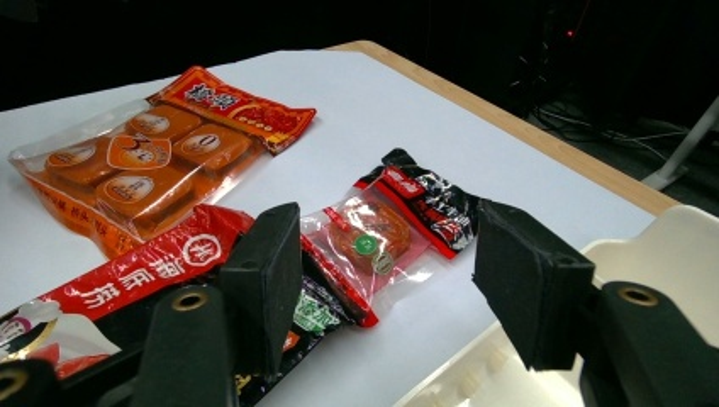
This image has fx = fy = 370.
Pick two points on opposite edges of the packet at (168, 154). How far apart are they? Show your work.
Actual size ≈ 24.8 cm
Opposite edges: (47, 211), (278, 103)
Size in the image = sqrt((278 - 47)^2 + (211 - 103)^2) = 255 px
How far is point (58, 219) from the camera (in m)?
0.302
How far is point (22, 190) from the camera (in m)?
0.327
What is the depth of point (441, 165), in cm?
37.9
